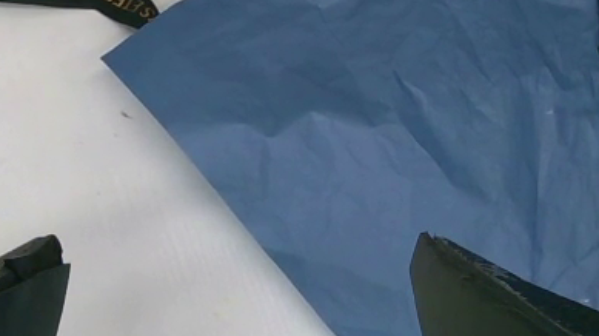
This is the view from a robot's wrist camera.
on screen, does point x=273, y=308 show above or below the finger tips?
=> below
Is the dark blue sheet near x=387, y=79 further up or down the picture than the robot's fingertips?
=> up
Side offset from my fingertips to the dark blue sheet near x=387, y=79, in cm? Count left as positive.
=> -8.6
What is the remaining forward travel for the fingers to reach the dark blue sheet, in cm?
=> 19.4
